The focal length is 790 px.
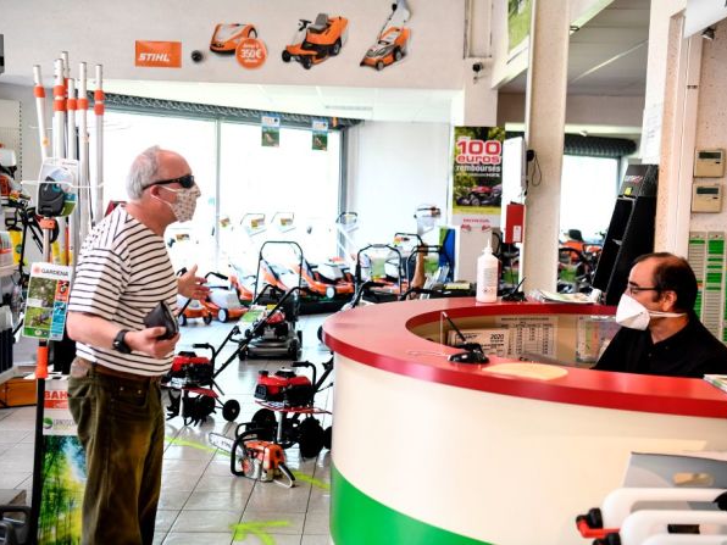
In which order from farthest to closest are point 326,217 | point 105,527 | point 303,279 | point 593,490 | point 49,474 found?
point 326,217, point 303,279, point 49,474, point 105,527, point 593,490

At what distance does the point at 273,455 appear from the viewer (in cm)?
464

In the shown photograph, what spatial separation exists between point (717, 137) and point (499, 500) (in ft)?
9.13

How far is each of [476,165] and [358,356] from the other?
6695 millimetres

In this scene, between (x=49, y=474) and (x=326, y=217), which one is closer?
(x=49, y=474)

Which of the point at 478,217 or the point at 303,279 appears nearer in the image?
the point at 478,217

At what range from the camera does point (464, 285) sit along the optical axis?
216 inches

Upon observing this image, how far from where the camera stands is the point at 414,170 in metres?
14.4

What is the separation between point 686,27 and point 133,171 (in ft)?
8.89

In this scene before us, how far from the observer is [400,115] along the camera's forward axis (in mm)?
12422

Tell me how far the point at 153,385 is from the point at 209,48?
7060 millimetres

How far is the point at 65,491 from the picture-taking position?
11.2 ft

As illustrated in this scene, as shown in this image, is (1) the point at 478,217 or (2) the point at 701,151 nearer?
(2) the point at 701,151

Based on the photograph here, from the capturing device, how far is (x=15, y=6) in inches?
355

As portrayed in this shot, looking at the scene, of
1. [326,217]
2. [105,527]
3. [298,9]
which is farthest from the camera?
[326,217]

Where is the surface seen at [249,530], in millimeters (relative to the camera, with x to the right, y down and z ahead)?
(-573, 1298, 3963)

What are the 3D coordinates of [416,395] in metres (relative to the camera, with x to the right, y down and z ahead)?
(0.17, 0.39, 2.50)

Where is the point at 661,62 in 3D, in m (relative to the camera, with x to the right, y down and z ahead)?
(1.63, -1.15, 4.32)

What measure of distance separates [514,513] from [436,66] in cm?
768

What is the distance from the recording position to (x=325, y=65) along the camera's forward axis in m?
9.23

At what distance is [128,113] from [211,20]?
3.19 meters

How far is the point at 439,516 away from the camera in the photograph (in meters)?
2.45

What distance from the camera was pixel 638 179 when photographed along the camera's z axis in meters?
4.44
